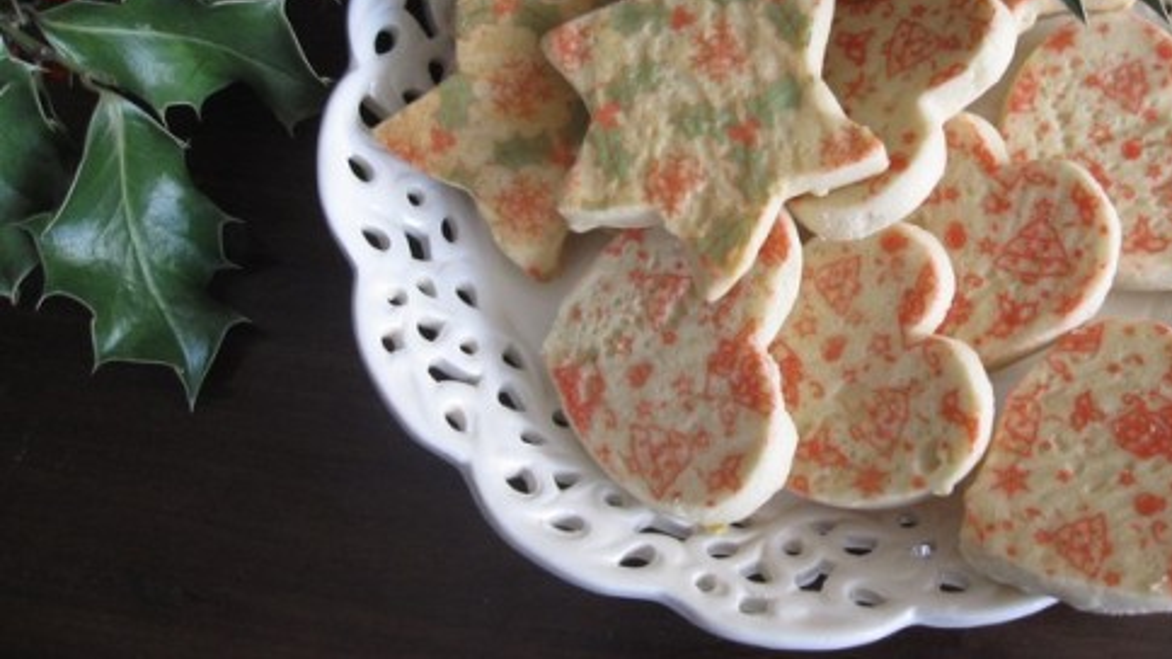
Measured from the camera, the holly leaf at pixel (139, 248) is forty-five centimetres away.
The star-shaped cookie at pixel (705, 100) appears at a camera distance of forty-four centimetres.
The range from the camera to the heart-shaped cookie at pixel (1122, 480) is forty-three centimetres.
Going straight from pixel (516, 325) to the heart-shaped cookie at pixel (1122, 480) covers twelve centimetres.
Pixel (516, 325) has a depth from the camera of forty-six centimetres.
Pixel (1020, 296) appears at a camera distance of forty-four centimetres.
